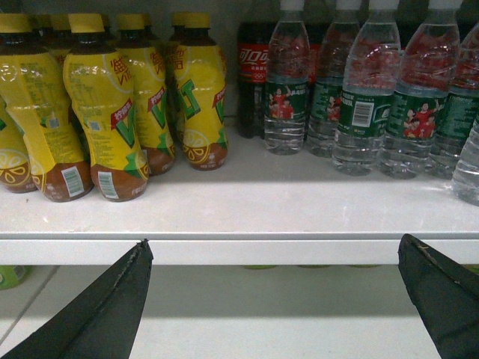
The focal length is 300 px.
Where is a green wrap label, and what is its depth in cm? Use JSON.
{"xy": [364, 114], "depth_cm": 38.3}
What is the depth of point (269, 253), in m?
0.323
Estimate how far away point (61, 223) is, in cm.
33.5
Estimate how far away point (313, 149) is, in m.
0.490
